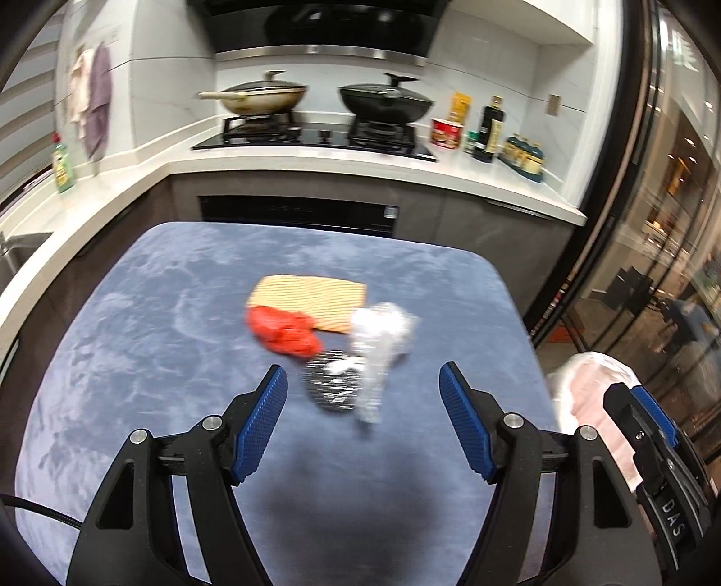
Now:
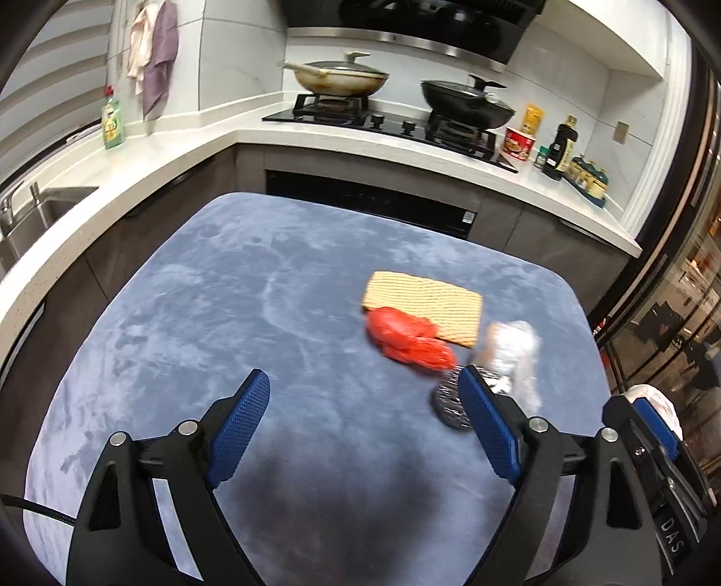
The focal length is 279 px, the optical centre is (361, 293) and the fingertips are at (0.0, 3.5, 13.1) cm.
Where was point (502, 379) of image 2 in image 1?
[350, 359]
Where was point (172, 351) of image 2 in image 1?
[110, 362]
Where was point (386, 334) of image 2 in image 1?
[256, 328]
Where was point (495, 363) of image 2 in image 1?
[357, 345]
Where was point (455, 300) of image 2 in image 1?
[337, 293]
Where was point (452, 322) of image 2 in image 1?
[332, 312]
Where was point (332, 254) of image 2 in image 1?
[234, 267]
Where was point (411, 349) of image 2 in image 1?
[280, 340]
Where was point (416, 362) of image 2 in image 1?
[287, 351]
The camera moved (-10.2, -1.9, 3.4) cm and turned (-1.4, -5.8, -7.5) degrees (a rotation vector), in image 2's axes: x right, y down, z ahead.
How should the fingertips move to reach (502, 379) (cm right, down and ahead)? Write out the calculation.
In image 1: (350, 359)
Lens distortion: too large to triangulate
Depth by eye ~ 19.3 cm
Right of the camera ~ 11.2 cm
Down from the camera ~ 6.8 cm
Offset = (right, down, depth) - fingertips = (11.2, 6.8, 19.3) - (0.0, 3.5, 13.1) = (11.2, 3.3, 6.2) cm
Between the fingers? no
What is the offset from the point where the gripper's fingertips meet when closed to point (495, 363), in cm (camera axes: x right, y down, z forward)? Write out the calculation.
In image 1: (357, 345)
Lens distortion: too large to triangulate
Depth by eye ~ 20.8 cm
Right of the camera ~ 11.2 cm
Down from the camera ~ 5.8 cm
Offset = (right, down, depth) - fingertips = (11.2, 5.8, 20.8) - (0.0, 3.5, 13.1) = (11.2, 2.3, 7.7) cm
Between the fingers? no
